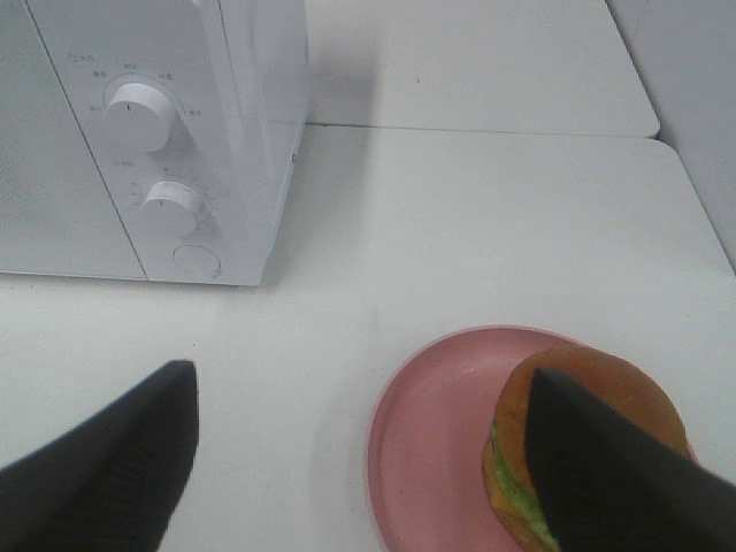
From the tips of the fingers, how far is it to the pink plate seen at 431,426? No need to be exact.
Roughly 0.29 metres.
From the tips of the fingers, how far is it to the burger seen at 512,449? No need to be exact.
Roughly 0.22 metres.
